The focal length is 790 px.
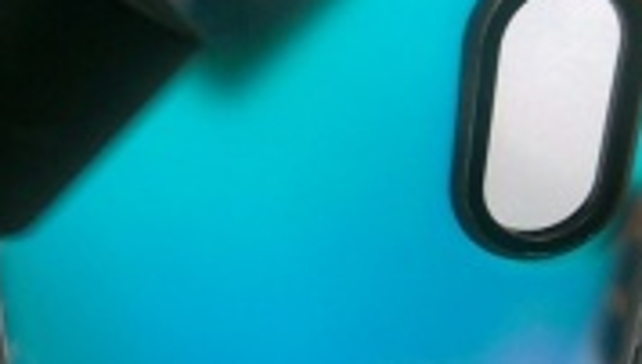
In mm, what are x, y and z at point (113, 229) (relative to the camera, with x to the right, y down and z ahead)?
(-20, 5, 75)

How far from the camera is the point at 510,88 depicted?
33.7 cm

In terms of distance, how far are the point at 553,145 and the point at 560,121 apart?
15 mm

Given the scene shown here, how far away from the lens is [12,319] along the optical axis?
7.7 cm

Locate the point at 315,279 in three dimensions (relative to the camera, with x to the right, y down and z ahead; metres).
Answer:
(-0.001, 0.010, 0.079)

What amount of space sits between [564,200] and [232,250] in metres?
0.238

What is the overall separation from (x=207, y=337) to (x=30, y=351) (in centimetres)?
1.9

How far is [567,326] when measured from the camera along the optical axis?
81mm

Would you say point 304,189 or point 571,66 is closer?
point 304,189

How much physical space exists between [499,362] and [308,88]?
0.034 m

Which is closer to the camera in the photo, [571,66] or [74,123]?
[74,123]

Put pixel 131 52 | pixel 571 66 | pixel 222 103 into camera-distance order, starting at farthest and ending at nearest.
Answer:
pixel 571 66 > pixel 222 103 > pixel 131 52

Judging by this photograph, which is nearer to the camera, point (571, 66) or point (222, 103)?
point (222, 103)

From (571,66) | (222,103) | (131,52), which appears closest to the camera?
(131,52)

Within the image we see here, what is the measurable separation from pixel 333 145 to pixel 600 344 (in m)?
0.034

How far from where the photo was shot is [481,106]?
3.04 inches

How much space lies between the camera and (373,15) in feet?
0.245

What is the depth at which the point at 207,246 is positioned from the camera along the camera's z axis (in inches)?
3.03

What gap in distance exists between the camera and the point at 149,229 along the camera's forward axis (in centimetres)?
7.6

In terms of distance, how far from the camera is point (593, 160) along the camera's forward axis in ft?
1.007

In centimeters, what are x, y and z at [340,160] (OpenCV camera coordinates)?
(0.2, -0.2, 7.7)

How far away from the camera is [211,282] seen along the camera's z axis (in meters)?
0.078
